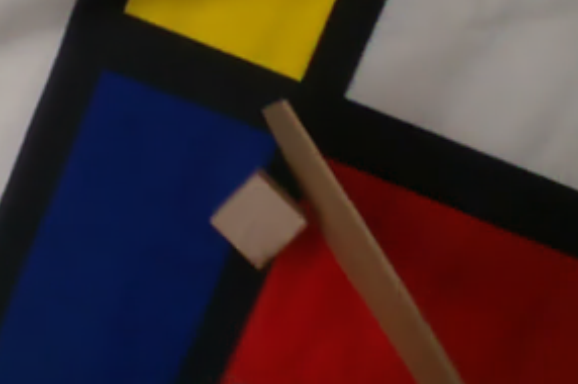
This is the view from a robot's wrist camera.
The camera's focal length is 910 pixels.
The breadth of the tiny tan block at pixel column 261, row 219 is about 3 centimeters.
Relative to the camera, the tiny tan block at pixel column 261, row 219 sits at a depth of 37 centimeters.
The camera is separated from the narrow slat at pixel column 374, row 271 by 34 centimeters.
